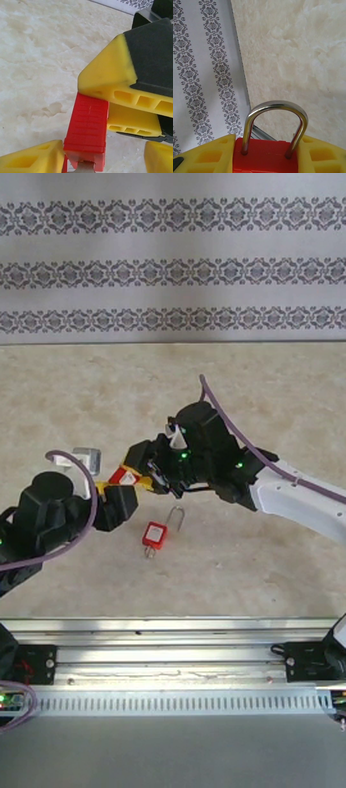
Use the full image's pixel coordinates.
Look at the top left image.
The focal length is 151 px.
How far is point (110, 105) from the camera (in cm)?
12.7
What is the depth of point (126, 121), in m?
0.119
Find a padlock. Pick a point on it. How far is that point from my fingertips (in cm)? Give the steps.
Where the fingertips would meet: pixel (104, 148), depth ≈ 9.4 cm
Padlock: pixel (86, 128), depth ≈ 7.6 cm
Ahead = object depth - fingertip depth = 7.6 - 9.4 = -1.8 cm
Right of the fingertips ≈ -0.9 cm
Down from the fingertips ≈ -1.6 cm
Straight-line distance = √(ahead² + right² + down²) = √((-1.8)² + (-0.9)² + (-1.6)²) = 2.6 cm
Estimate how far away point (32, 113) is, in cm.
26.7
